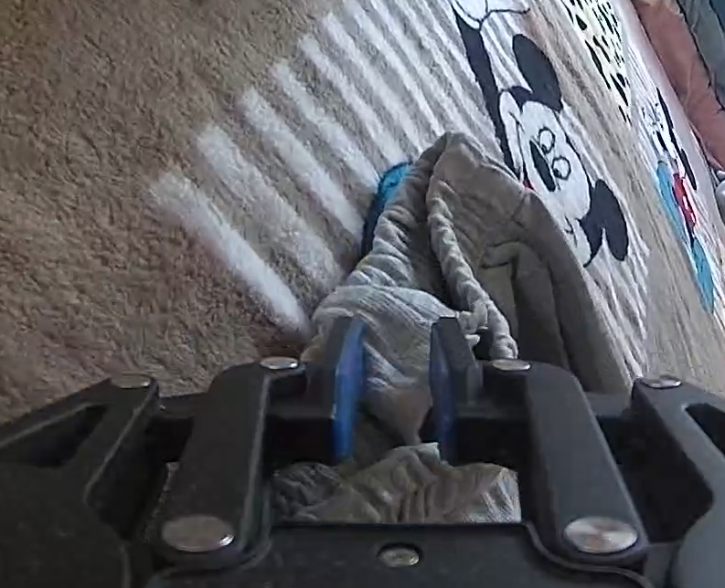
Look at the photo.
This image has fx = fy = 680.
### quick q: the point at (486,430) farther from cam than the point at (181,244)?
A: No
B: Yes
A

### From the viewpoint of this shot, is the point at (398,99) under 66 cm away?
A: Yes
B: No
A

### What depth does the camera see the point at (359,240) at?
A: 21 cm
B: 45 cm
A

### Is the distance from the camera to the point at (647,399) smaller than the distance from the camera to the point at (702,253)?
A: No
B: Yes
B

